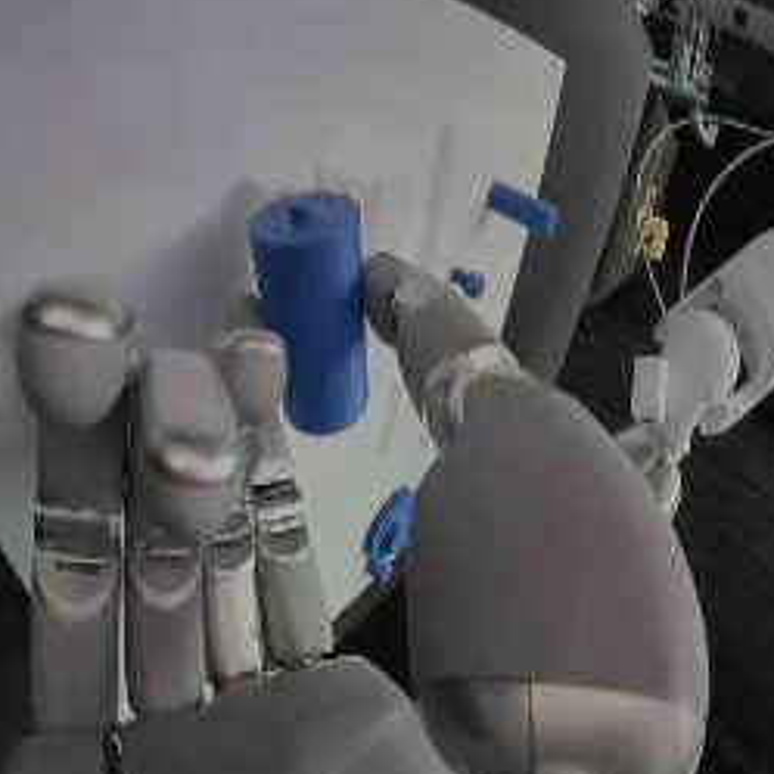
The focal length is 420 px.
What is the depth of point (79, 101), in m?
0.08
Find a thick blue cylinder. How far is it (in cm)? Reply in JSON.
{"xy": [306, 250], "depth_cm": 11.2}
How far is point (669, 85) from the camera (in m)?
0.72
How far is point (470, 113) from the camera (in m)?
0.19
